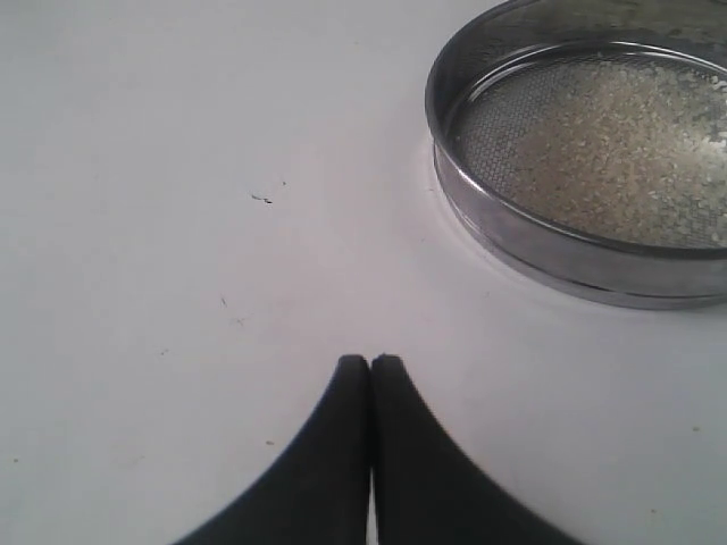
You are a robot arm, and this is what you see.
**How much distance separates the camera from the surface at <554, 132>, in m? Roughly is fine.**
about 0.31 m

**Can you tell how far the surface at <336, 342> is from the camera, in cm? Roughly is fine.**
about 25 cm

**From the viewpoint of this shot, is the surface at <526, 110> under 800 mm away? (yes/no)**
yes

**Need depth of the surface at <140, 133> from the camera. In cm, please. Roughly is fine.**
about 37 cm

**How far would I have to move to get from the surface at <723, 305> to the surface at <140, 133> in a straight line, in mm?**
about 340 mm

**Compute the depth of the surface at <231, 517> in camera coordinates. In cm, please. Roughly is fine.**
about 6 cm

